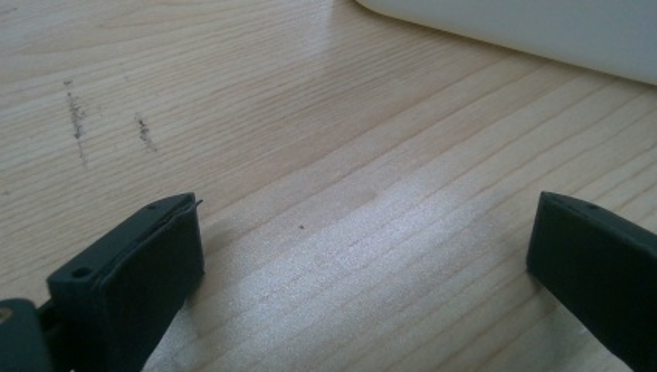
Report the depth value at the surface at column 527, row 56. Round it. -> 5 in
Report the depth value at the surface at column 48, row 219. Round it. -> 4 in
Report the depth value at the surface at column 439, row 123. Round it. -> 5 in
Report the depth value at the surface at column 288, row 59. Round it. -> 5 in
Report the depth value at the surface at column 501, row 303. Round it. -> 4 in
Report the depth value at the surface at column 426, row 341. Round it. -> 4 in
